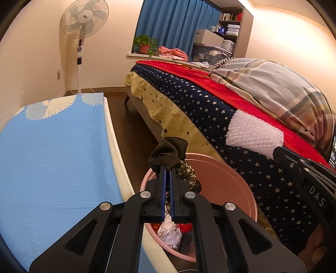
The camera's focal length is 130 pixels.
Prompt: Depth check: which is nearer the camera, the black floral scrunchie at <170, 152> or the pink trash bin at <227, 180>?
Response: black floral scrunchie

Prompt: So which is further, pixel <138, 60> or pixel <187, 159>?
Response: pixel <138, 60>

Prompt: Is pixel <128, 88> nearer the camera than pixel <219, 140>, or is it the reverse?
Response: pixel <219, 140>

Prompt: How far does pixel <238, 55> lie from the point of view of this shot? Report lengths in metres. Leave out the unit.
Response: 1.902

